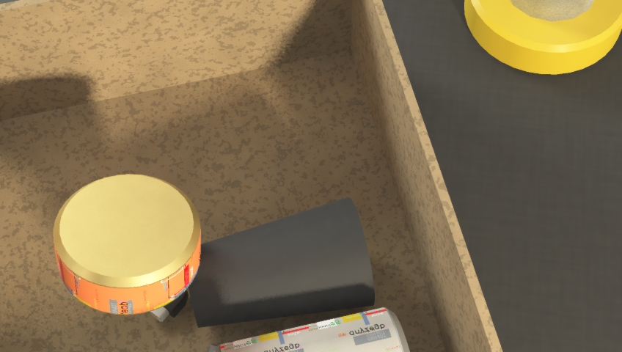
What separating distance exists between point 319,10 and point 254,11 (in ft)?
0.157

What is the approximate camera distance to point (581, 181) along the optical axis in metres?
0.722

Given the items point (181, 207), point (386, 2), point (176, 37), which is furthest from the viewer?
point (386, 2)

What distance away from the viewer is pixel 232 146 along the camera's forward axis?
73.8 centimetres

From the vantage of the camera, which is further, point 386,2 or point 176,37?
point 386,2

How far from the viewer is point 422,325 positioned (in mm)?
667

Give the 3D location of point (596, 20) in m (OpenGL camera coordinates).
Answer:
(0.208, 0.114, -0.748)

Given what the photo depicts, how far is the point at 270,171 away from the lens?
0.727 metres

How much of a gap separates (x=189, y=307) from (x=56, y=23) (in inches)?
8.13

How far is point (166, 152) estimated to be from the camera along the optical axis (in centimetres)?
73.6

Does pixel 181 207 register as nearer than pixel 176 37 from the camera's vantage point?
Yes

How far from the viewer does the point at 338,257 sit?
2.035 feet

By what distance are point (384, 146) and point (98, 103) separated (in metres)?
0.215

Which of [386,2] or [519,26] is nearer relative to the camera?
[519,26]

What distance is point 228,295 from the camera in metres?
0.621

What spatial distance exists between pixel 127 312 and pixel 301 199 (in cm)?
17.0

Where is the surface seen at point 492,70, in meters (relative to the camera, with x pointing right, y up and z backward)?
(0.136, 0.080, -0.771)

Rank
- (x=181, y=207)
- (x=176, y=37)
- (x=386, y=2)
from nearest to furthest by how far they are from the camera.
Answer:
(x=181, y=207), (x=176, y=37), (x=386, y=2)

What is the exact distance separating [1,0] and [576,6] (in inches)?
17.45

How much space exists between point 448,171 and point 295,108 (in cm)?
12.1

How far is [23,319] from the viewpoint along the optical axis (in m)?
0.675

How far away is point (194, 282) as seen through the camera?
2.037ft

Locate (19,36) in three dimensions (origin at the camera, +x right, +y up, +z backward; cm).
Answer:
(-19.3, 9.2, -67.9)
